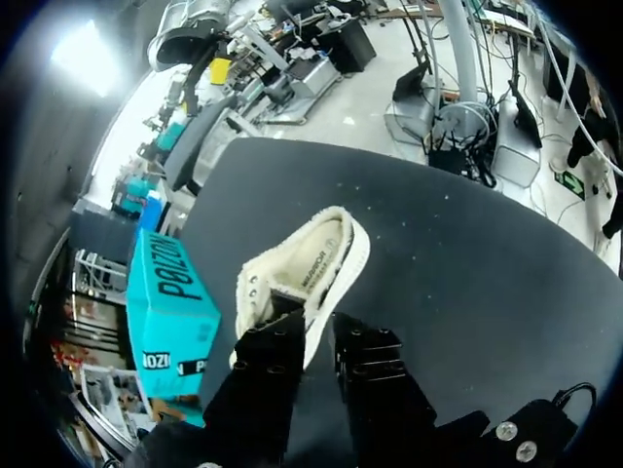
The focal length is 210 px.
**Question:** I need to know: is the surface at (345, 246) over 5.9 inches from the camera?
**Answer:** Yes.

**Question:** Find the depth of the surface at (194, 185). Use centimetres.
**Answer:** About 111.2 centimetres.

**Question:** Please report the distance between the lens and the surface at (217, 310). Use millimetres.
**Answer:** About 376 millimetres.

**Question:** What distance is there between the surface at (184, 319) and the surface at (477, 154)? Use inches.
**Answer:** About 48.5 inches.

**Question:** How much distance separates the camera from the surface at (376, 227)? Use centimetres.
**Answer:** About 25.4 centimetres.

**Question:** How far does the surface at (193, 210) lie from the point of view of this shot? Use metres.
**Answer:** About 0.603 metres.

